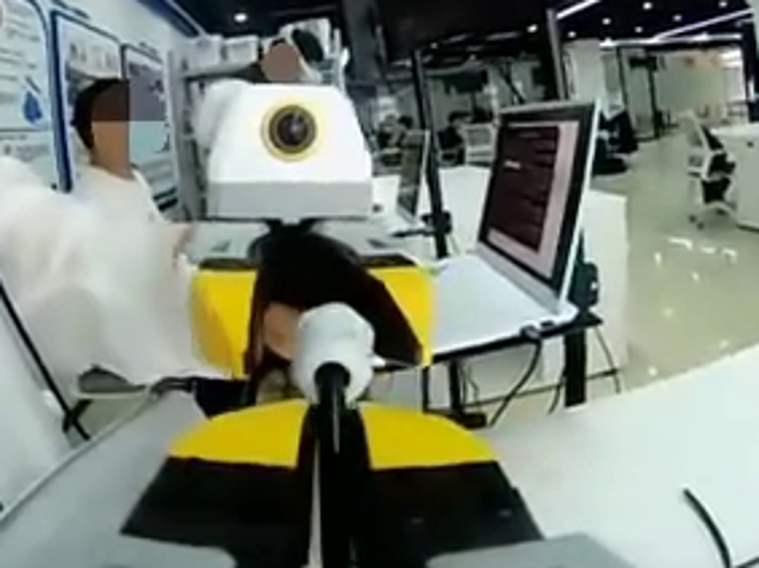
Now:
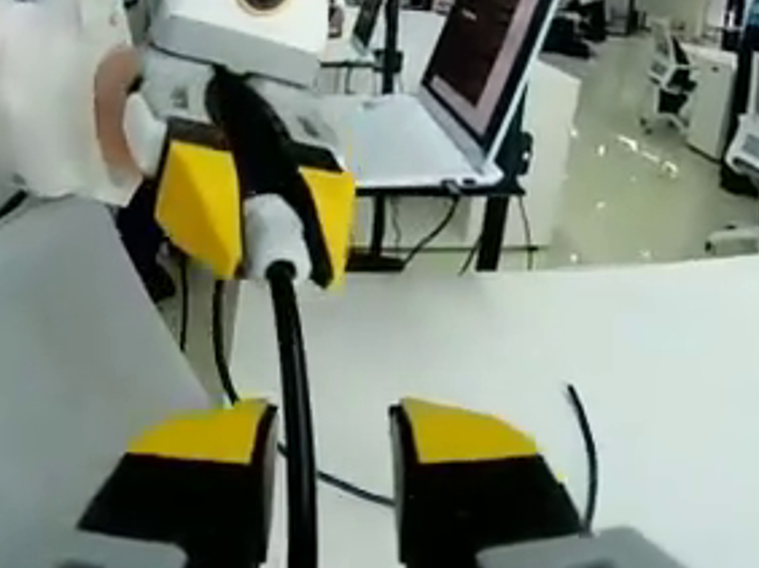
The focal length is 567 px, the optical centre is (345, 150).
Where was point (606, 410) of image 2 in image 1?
[724, 502]
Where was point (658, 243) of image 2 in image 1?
[733, 330]
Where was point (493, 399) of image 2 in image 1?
[603, 522]
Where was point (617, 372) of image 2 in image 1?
[726, 462]
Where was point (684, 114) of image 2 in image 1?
[730, 197]
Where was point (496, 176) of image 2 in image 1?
[571, 312]
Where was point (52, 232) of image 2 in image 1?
[149, 435]
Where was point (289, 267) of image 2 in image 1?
moved
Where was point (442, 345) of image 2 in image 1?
[551, 485]
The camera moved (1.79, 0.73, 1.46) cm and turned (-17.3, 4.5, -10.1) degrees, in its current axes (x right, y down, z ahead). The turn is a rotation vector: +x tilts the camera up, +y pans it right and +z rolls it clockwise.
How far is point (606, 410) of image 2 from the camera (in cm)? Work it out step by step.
Match in image 1: (724, 502)
Lens distortion: too large to triangulate
Estimated depth ~ 46.7 cm
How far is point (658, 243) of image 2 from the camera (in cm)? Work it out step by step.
Match in image 1: (733, 330)
Lens distortion: too large to triangulate
Estimated depth ~ 240.6 cm
